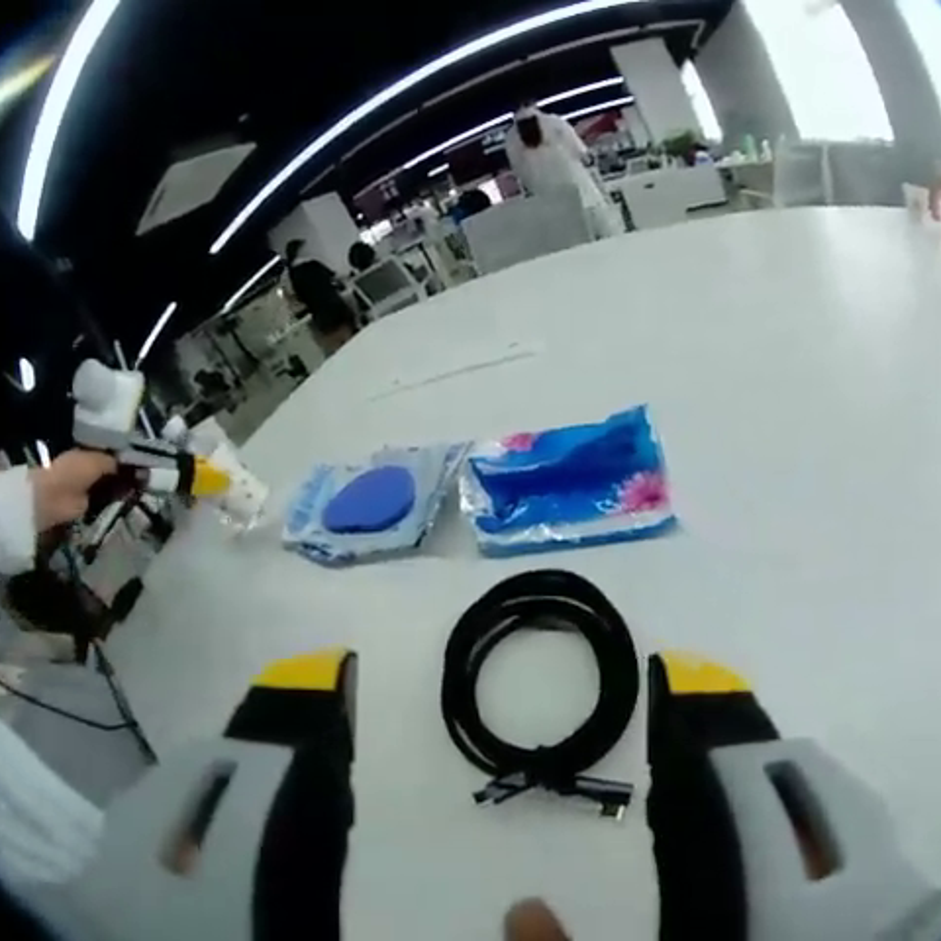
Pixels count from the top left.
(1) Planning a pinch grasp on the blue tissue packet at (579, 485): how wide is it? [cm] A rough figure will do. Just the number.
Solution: 13
